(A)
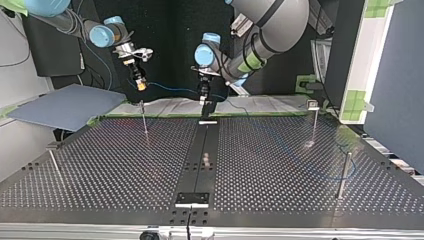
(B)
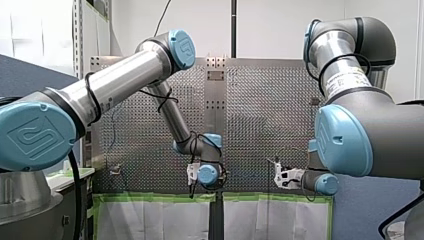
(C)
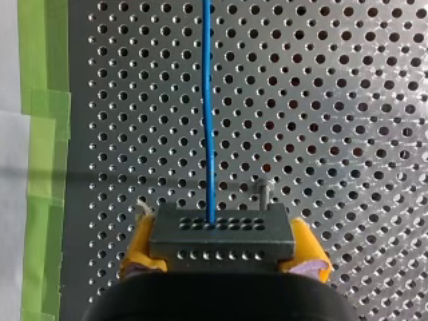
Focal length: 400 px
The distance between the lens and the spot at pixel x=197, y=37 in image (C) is 0.369 m.
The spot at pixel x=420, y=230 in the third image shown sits 0.365 m from the camera.
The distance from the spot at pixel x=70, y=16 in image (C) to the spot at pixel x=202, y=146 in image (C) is 0.173 m.
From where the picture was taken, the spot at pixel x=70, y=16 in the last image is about 0.383 m away.
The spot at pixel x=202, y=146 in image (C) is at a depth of 0.382 m.
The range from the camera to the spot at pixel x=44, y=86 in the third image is 0.395 m.
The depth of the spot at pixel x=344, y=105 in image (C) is 0.360 m.
